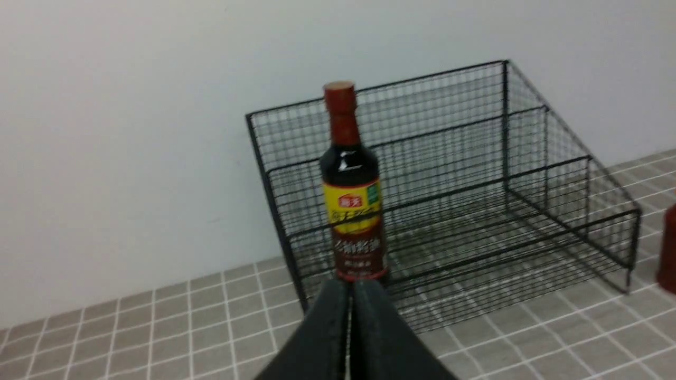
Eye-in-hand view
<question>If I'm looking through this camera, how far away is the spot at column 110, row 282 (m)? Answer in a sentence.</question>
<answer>The depth is 0.670 m.</answer>
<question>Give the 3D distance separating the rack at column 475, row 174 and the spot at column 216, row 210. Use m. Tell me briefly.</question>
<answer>Close to 0.401 m.</answer>
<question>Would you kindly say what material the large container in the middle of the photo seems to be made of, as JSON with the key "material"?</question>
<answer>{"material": "wire mesh"}</answer>
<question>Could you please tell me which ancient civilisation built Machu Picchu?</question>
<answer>Machu Picchu was built by the Inca civilisation.</answer>
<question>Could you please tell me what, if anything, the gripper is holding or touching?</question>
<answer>The gripper does not appear to be holding or touching anything.</answer>
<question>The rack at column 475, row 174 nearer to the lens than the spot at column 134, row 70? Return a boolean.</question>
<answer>False</answer>
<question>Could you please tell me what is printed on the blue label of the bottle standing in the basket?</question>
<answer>The label is yellow and red, not blue.</answer>
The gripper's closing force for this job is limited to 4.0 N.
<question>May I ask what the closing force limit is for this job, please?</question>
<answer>The closing force is limited to 4.0 N.</answer>
